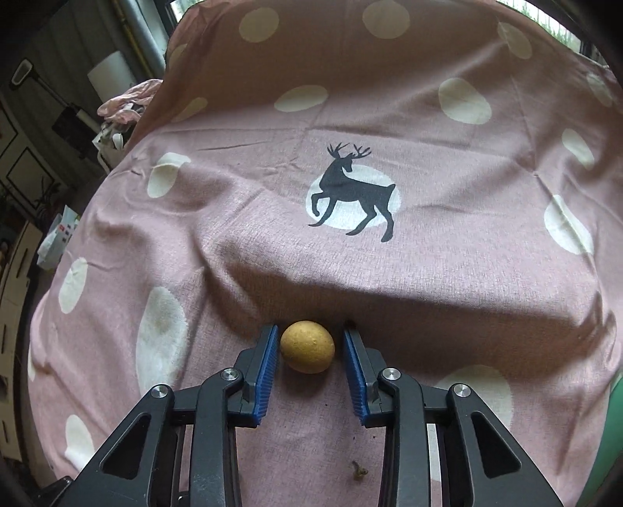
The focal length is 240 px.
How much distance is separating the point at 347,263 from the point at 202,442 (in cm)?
9.4

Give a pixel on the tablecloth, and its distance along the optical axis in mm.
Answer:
[447,280], 100 mm

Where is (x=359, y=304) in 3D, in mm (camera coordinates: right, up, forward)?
(22, -17, 106)

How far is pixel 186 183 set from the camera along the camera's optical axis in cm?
18.5

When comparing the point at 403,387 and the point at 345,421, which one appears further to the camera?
the point at 345,421

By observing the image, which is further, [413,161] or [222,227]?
[413,161]

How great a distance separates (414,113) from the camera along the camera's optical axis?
189 mm

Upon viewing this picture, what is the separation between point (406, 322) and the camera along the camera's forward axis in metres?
0.104

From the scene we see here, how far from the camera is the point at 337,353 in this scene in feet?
0.393

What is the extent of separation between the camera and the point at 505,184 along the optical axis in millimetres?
148

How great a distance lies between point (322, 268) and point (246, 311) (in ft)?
0.150

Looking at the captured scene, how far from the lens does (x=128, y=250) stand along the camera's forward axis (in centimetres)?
17.1

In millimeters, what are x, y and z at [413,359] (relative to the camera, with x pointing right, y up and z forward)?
(54, -48, 111)

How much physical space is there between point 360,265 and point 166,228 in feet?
0.502

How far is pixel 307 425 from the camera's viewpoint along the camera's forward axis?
0.350ft

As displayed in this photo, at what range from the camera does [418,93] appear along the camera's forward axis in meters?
0.190

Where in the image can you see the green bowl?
[609, 441]

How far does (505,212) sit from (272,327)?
7.31 inches

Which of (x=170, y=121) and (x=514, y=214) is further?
(x=170, y=121)

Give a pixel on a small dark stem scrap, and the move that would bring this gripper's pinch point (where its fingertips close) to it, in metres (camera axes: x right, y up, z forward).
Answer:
[359,470], offset (0.024, -0.068, -0.039)
